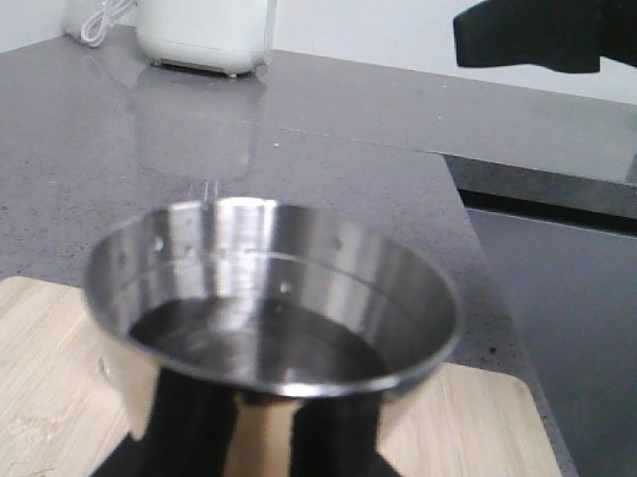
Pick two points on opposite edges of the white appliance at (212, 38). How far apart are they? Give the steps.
Actual size ≈ 20.8 cm
Edge pixels: (138, 38), (271, 38)
Size in pixels = 271 − 138 = 133 px
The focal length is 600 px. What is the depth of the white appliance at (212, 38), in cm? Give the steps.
Distance from the camera = focal length × actual size ÷ size in pixels = 600 × 20.8 ÷ 133 = 93.8 cm
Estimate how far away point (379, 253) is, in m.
0.098
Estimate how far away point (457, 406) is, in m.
0.281
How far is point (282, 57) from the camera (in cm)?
117.9
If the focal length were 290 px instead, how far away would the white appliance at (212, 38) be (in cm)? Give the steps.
Distance from the camera = focal length × actual size ÷ size in pixels = 290 × 20.8 ÷ 133 = 45.4 cm
